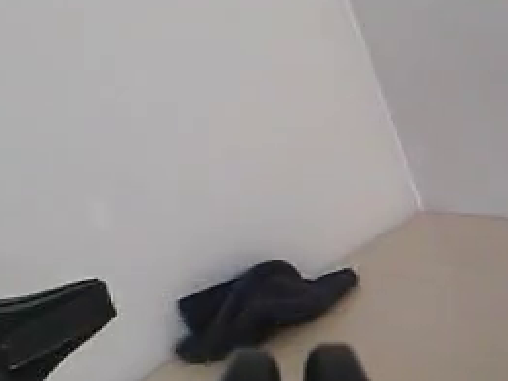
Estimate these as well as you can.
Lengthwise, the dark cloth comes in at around 193 mm.
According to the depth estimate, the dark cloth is 1028 mm from the camera.
